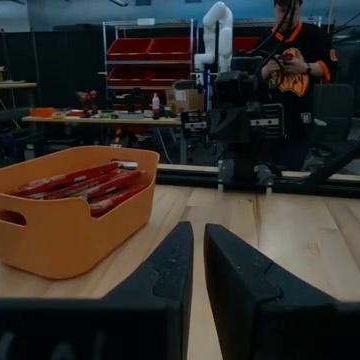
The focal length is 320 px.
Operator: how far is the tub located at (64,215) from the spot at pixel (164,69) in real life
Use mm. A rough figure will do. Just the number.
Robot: 4105
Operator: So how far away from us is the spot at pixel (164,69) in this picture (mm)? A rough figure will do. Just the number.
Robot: 4211
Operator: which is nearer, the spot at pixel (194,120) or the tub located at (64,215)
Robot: tub located at (64,215)
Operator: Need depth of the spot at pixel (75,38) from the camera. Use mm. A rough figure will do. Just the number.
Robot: 4417
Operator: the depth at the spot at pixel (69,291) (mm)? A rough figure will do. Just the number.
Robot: 391
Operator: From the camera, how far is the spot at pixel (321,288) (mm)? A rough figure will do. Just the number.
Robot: 410
